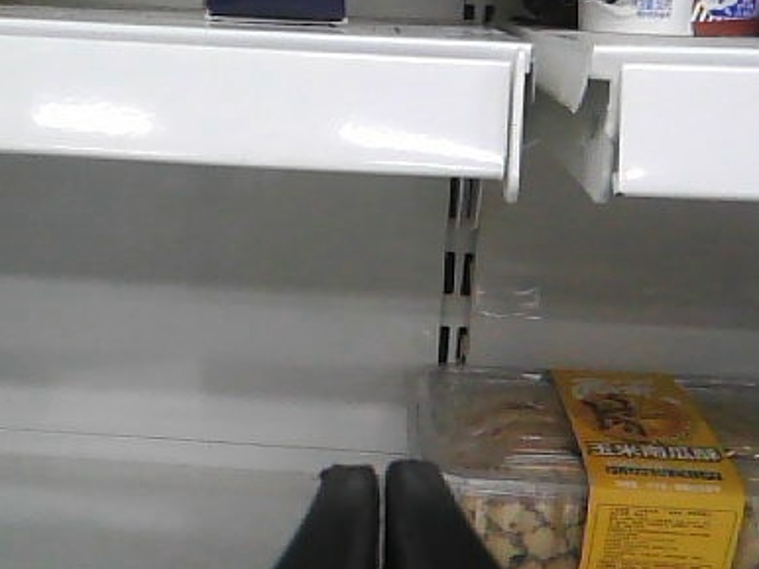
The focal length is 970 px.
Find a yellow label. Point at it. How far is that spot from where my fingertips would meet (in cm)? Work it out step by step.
Where the fingertips would meet: pixel (376, 532), depth ≈ 12.0 cm
Yellow label: pixel (665, 489), depth ≈ 46.2 cm
Forward = object depth - fingertip depth = 46.2 - 12.0 = 34.2 cm
Right of the fingertips ≈ 13.7 cm
Down from the fingertips ≈ 6.5 cm
Straight-line distance = sqrt(forward^2 + right^2 + down^2) = sqrt(34.2^2 + 13.7^2 + 6.5^2) = 37.4 cm
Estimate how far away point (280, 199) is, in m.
0.60
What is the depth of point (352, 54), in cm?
23.2
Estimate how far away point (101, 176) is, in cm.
60.7
